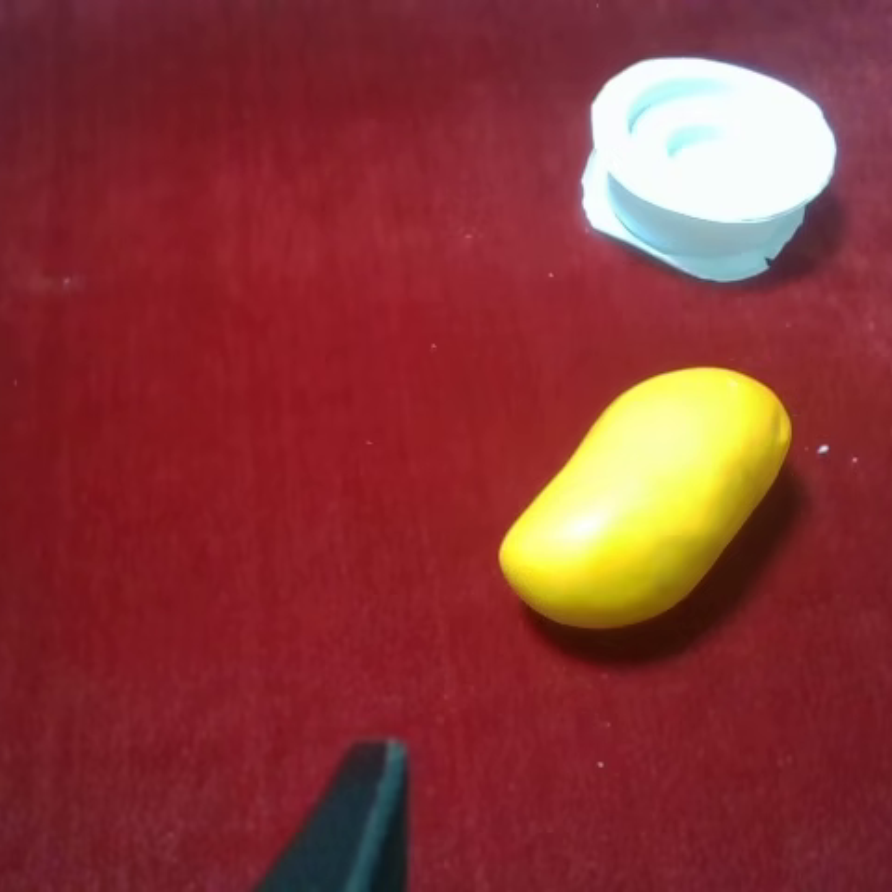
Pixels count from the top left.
**Which one is closer up, the red cloth or the mango at (677, 463)?
A. the mango B. the red cloth**
A

**The mango at (677, 463) width?
A. 0.215 meters B. 0.436 meters C. 0.052 meters D. 0.106 meters**
C

